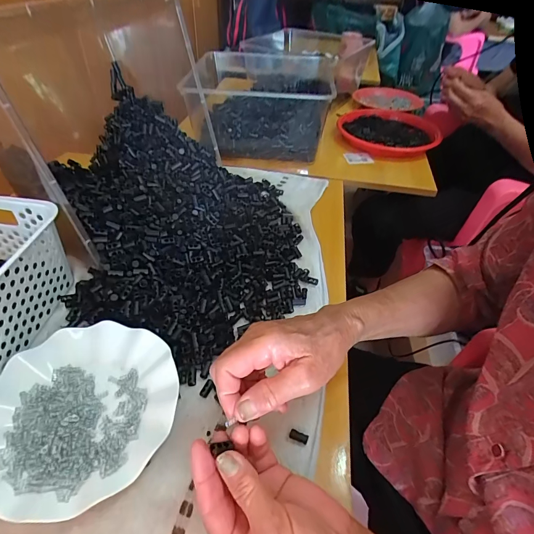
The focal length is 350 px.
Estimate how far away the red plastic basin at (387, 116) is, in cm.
87.3
